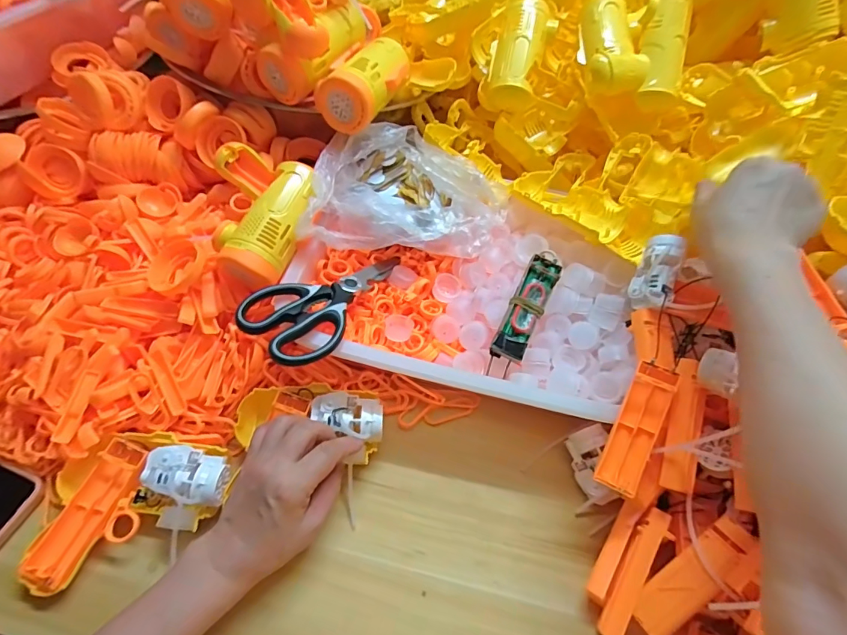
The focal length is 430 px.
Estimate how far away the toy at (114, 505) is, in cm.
35.8
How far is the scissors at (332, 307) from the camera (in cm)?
42.1
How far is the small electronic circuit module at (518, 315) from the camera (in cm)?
42.9
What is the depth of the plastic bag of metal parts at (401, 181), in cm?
47.3
